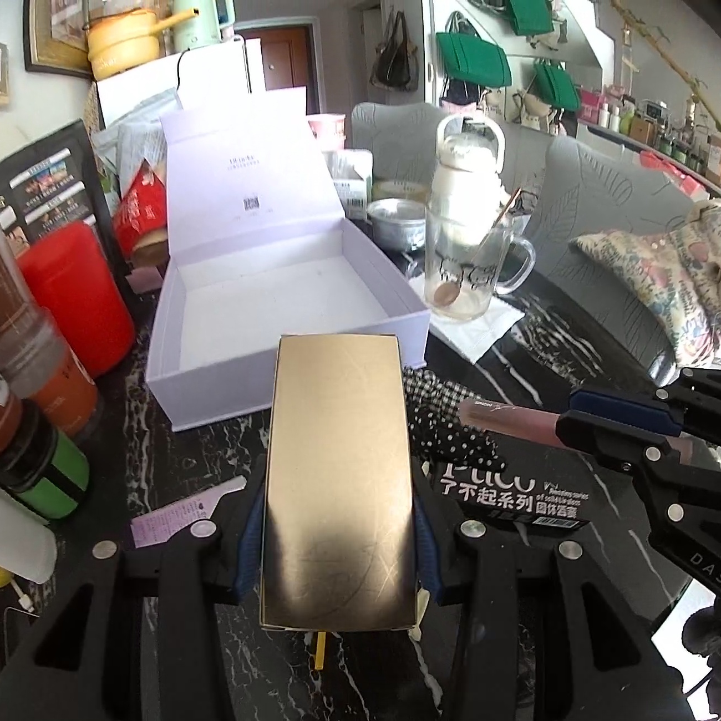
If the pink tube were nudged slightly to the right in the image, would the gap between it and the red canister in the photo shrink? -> No.
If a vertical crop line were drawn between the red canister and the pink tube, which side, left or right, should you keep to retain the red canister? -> Left.
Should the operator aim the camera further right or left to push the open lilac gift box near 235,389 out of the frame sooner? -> Right.
